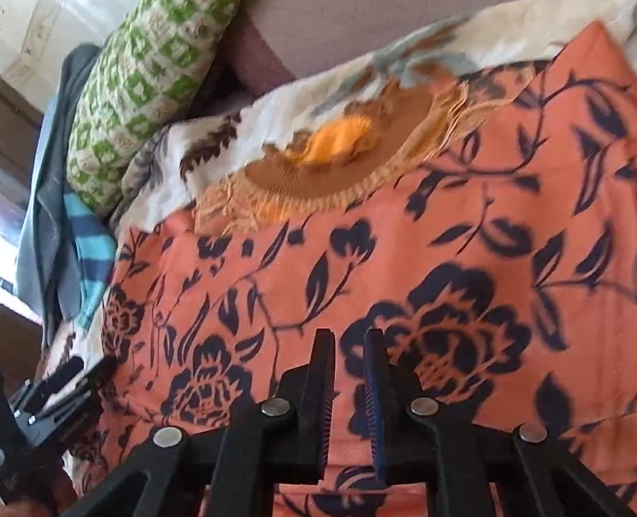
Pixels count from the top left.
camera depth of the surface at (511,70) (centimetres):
16
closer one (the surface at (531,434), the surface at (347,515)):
surface at (531,434)
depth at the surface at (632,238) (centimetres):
9
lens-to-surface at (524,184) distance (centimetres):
13
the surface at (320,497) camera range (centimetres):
13
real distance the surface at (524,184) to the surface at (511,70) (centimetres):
9
